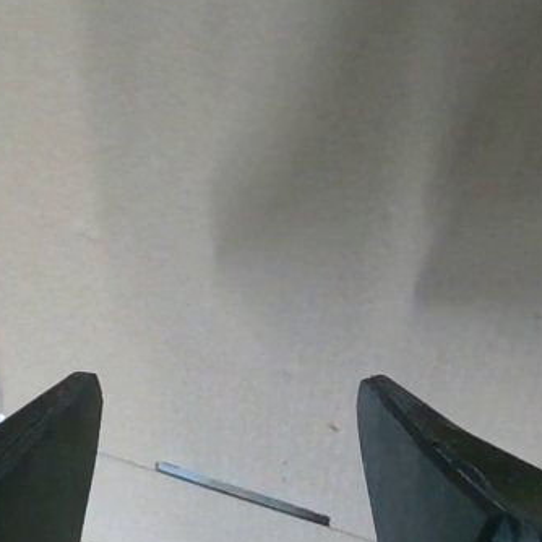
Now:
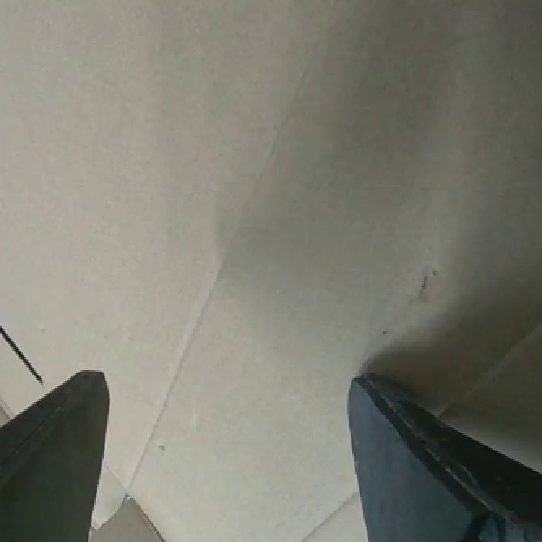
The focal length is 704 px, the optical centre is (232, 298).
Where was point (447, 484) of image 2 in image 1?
on the gripper
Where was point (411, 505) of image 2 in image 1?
on the gripper
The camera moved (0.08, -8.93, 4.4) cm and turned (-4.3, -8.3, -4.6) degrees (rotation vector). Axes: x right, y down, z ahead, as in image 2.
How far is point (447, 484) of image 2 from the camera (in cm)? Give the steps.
Same point in image 1: it moves with the camera, so can't triangulate
Estimated depth ≈ 8.6 cm
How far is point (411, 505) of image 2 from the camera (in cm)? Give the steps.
Same point in image 1: it moves with the camera, so can't triangulate
Estimated depth ≈ 10.1 cm
